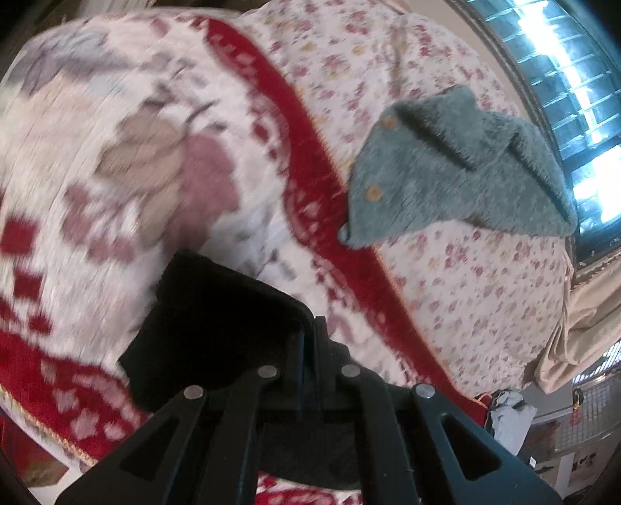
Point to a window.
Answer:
[574,78]

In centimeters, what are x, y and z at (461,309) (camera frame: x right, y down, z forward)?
(37.7, 12.1, 49.1)

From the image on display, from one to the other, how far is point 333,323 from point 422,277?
23.6 centimetres

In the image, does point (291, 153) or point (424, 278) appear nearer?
point (291, 153)

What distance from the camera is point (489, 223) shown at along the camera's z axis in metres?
0.378

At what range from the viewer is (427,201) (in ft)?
1.189

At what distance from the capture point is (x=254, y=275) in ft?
0.941

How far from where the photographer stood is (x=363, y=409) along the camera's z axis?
0.191 feet

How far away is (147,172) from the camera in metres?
0.140

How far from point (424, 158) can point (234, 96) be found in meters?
0.304

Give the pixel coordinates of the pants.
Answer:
(217, 318)

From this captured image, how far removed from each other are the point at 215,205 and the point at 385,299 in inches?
14.75

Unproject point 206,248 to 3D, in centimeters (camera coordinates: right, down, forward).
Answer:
(-9.6, -1.1, 21.0)

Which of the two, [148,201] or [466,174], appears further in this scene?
[466,174]

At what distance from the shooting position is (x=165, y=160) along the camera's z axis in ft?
0.500

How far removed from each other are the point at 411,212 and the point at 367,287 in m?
0.164

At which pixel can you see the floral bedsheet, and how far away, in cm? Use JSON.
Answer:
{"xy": [484, 295], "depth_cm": 48.0}

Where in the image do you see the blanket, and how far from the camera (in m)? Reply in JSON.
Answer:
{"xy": [116, 155], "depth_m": 0.117}

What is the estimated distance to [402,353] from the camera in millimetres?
475

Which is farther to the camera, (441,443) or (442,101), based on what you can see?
(442,101)

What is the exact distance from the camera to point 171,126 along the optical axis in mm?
154
